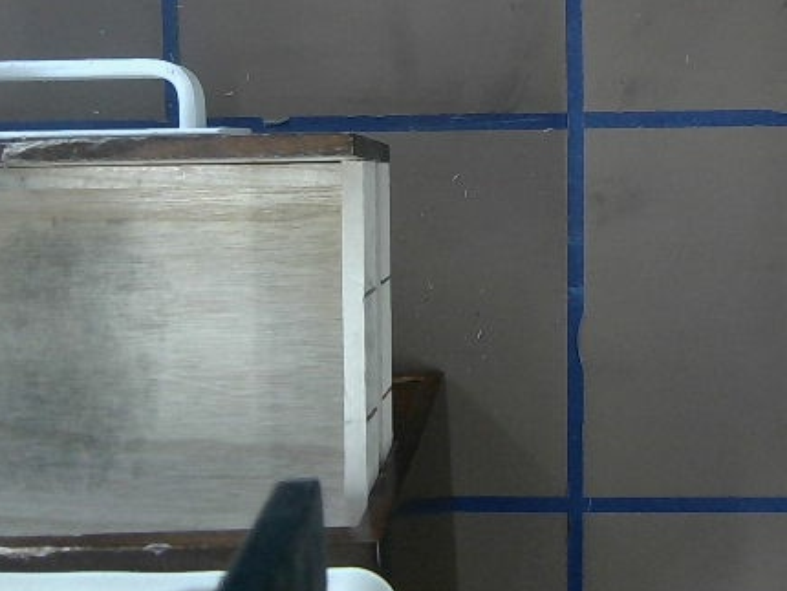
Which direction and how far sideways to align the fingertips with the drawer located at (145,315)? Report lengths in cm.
18.7 centimetres left.
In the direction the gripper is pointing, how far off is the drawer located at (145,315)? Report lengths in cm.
23.6 centimetres.
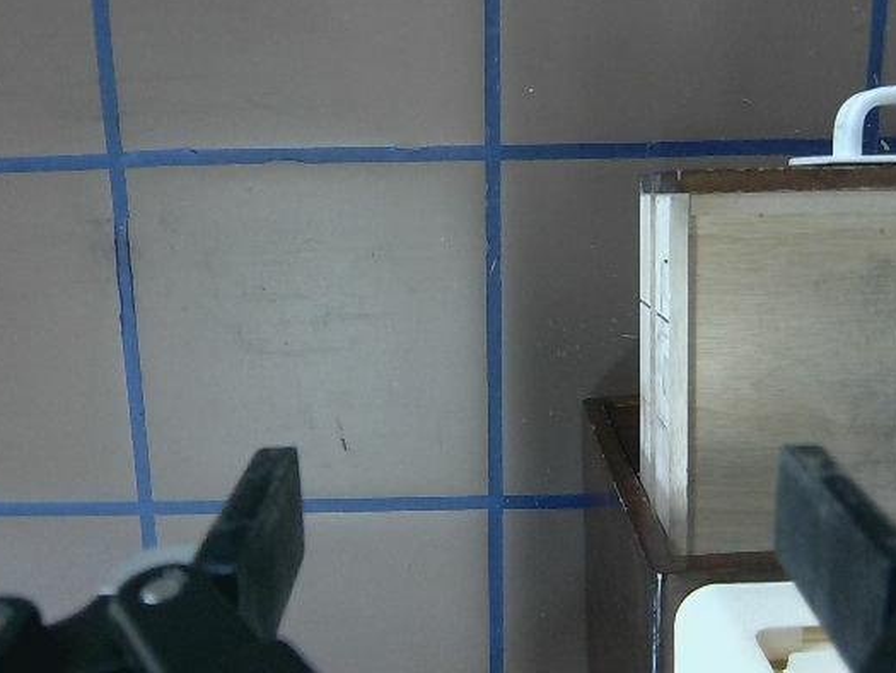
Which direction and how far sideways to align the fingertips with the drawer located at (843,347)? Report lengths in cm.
16.3 centimetres right.
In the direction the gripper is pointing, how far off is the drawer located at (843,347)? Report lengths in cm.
23.3 centimetres.
